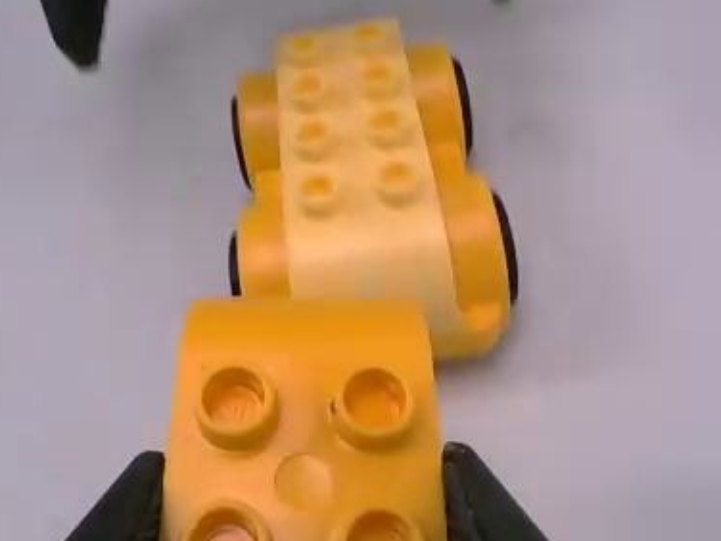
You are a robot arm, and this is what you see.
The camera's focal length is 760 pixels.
When you look at this picture and think about how far things are from the camera, which would you say is nearer, the studded orange block at (305, 480) or the spot at pixel (422, 238)?
The studded orange block at (305, 480).
The spot at pixel (158, 221) and the studded orange block at (305, 480): distance? Roughly is fine. Say it as you would aloud.
Fourteen centimetres.
Is it the spot at pixel (277, 424) or the spot at pixel (325, 198) that's farther from the camera?
The spot at pixel (325, 198).
What distance is the spot at pixel (639, 129) from the camera at? Roughly is fine. Say it as you would aloud.
Twenty centimetres.
Along the viewing direction, how far away is the spot at pixel (158, 221)? Roughly is fine. Say it as you would aloud.
Twenty-one centimetres.
